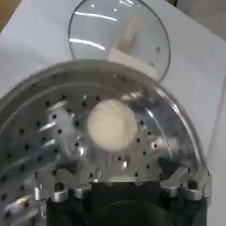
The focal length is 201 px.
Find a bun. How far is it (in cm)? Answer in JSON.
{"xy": [111, 124], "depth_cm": 26.9}
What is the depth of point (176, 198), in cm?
12.4
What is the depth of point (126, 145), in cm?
28.3
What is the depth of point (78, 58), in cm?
48.2
